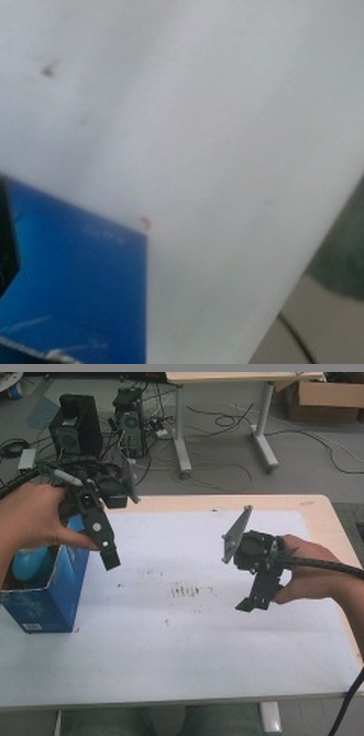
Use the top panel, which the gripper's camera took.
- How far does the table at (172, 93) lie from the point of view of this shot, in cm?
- Around 30.3 centimetres.
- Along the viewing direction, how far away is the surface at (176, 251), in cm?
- Around 34.3 centimetres.
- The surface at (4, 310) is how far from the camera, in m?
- Around 0.184 metres.
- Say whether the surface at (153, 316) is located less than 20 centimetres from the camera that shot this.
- No.
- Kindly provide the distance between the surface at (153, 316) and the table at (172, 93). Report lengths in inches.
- Around 7.6 inches.
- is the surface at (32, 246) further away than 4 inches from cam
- Yes.
